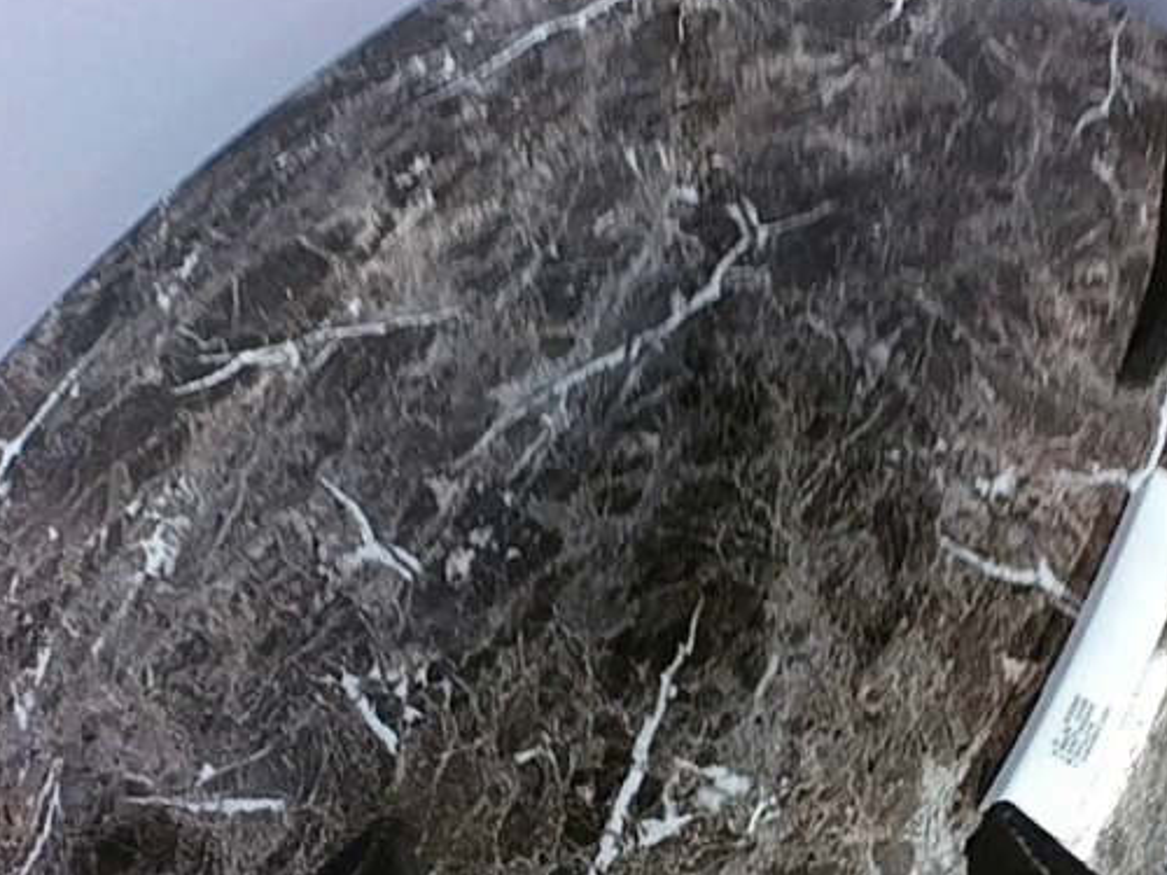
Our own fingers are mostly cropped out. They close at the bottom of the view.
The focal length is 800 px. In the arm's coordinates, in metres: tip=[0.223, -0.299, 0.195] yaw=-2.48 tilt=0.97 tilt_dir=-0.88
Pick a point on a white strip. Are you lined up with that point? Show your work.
White strip: at (1067, 757)
Going straight down, the gripper lands at: (716, 871)
Gap right in the image ~ 0.120 m
Gap up in the image ~ 0.027 m
Image right, in the arm's axes = (cos(yaw), sin(yaw)) = (cos(-2.48), sin(-2.48)) = (-0.789, -0.614)
Image up, in the arm's axes = (-sin(yaw), cos(yaw)) = (0.614, -0.789)
Move = gap right * image right + gap up * image up = 0.120 * (-0.789, -0.614) + 0.027 * (0.614, -0.789) = (-0.078, -0.095) m
Target = tip + move = (0.223, -0.299) + (-0.078, -0.095) = (0.145, -0.394) m
Length of the move = sqrt((-0.078)**2 + (-0.095)**2) = 0.123 m
Lined up (within 0.02 m)? 0.123 >= 0.02, so no
